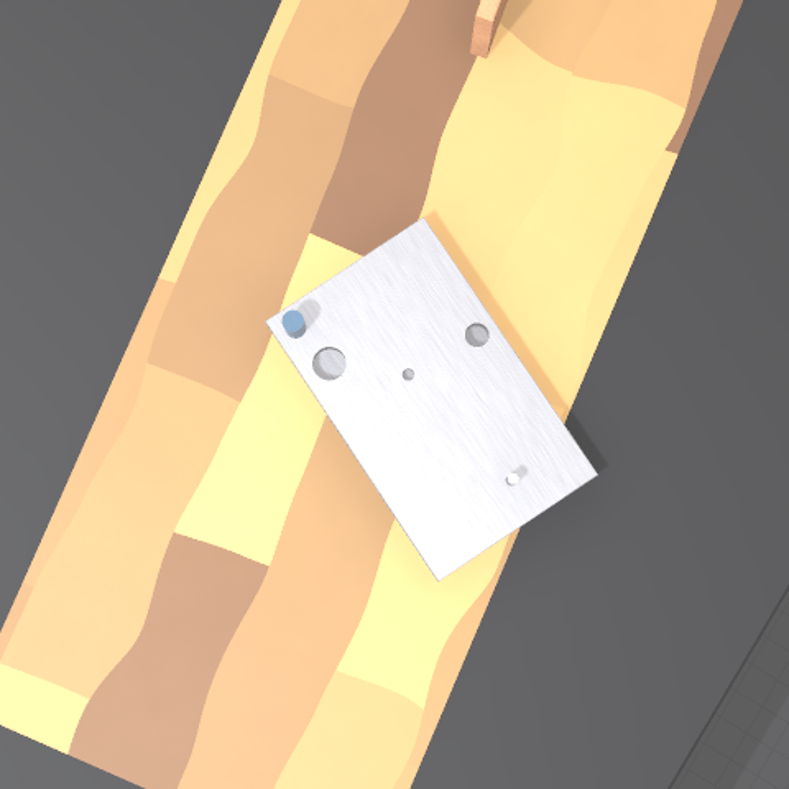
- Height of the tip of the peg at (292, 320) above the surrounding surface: 1 in
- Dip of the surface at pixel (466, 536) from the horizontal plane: 0°
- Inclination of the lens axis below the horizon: 85°
